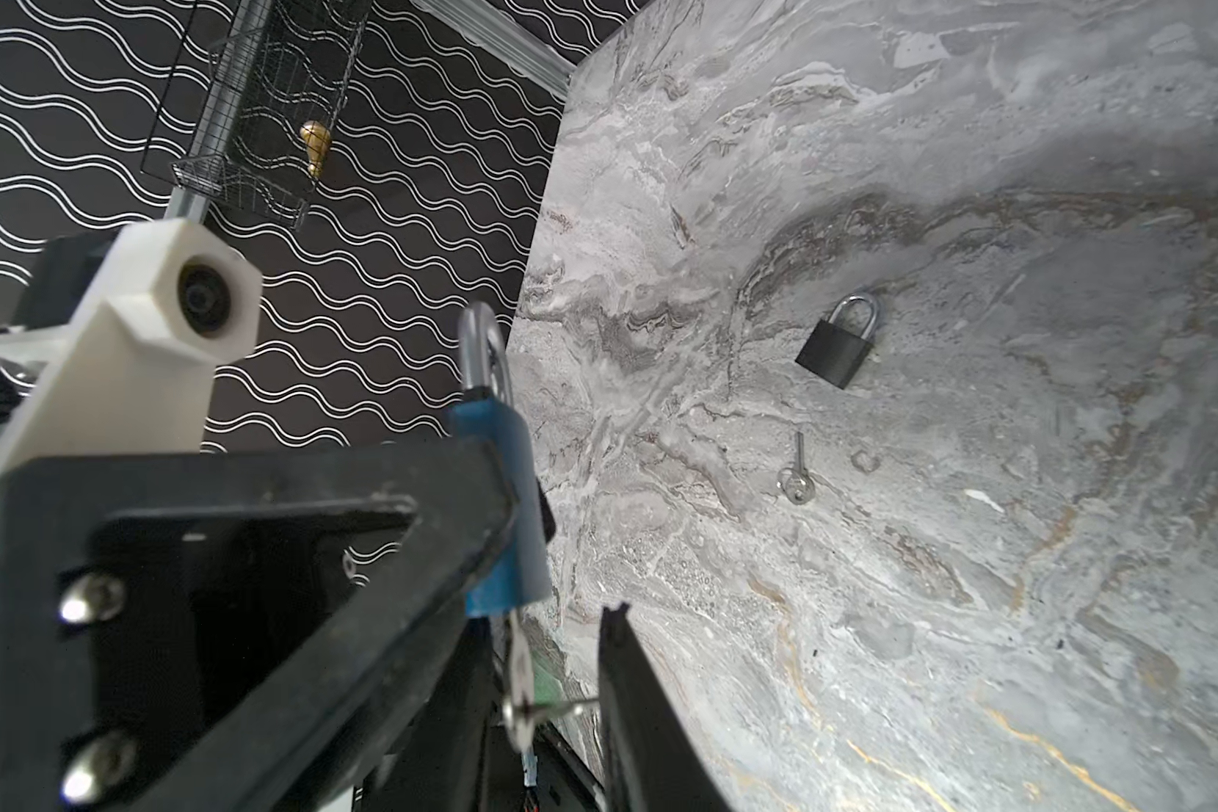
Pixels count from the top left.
Say how far the dark padlock near <836, 351> is from the blue padlock near <513, 586>. Tell me briefly.
Around 10.4 inches, point to point.
Can you tell me whether the blue padlock near <513, 586> or the dark padlock near <836, 351> is closer to the camera? Tell me briefly.
The blue padlock, by the look of it.
How long does the dark padlock near <836, 351> measure from end to end? Tell me briefly.
About 2.1 inches, I think.
